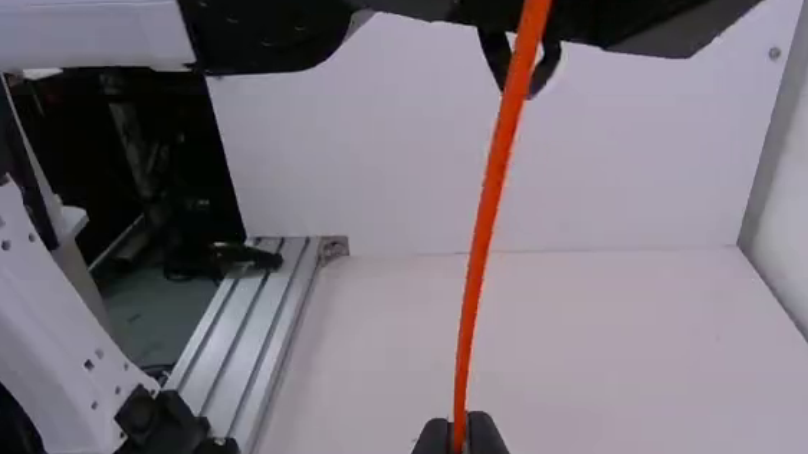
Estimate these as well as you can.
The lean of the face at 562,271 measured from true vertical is 90 deg.
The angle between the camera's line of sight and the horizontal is 32 deg.
